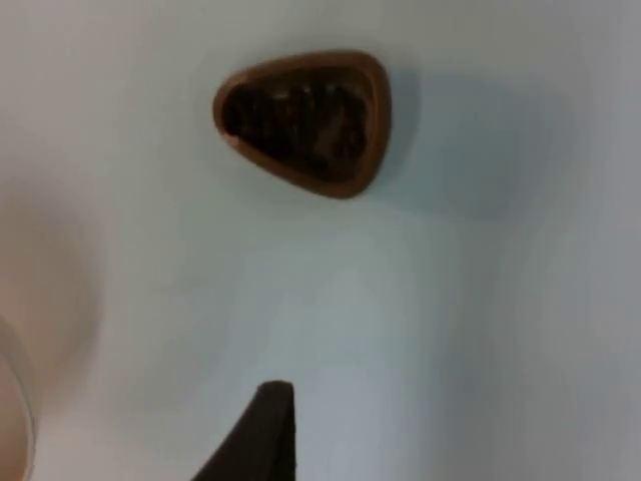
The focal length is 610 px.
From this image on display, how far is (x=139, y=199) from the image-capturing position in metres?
0.356

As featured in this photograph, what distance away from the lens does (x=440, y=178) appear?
1.124 feet

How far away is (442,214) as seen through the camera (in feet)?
1.128

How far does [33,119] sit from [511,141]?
0.272 meters

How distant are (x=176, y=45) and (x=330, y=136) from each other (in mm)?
102

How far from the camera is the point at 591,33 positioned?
0.332m

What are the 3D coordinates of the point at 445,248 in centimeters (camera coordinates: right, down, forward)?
(7.1, -0.6, 34.5)

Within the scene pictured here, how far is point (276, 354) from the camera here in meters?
0.356

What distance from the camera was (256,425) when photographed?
0.320 feet

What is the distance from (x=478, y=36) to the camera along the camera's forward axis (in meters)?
0.337

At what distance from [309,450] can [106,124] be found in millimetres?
223

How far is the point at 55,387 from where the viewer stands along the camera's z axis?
0.366 meters

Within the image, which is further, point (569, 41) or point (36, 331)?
point (36, 331)

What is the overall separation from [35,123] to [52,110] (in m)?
0.013

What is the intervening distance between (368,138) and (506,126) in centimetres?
7.8

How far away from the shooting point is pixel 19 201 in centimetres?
36.0

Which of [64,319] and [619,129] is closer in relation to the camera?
[619,129]

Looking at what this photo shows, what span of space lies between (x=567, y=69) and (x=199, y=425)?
0.946 ft

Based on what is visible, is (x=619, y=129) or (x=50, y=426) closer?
(x=619, y=129)

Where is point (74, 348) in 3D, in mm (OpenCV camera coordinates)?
(-145, 53, 364)

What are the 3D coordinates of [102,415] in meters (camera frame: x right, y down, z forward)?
(-0.129, 0.094, 0.365)
